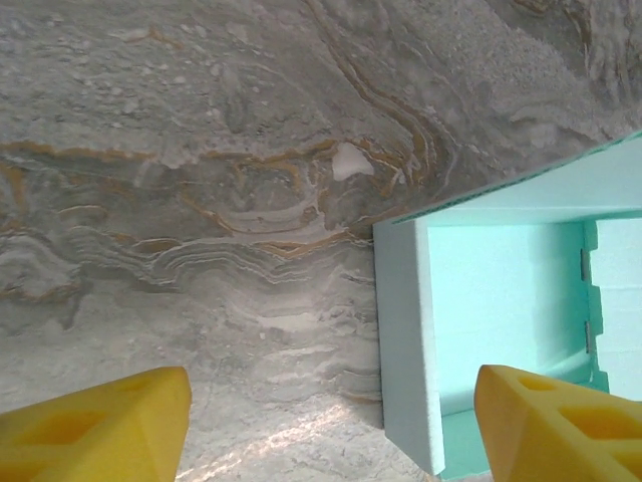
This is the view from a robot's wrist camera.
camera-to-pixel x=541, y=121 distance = 23.9 cm
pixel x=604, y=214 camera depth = 20.9 cm
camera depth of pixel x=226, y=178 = 16.8 cm
